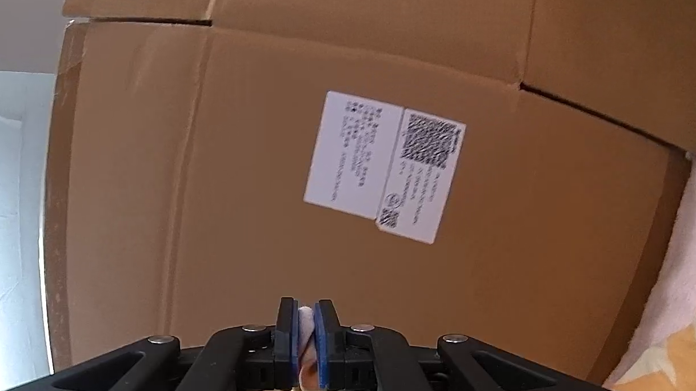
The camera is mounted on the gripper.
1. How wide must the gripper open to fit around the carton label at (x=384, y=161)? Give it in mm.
86
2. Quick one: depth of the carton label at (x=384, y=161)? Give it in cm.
25.5
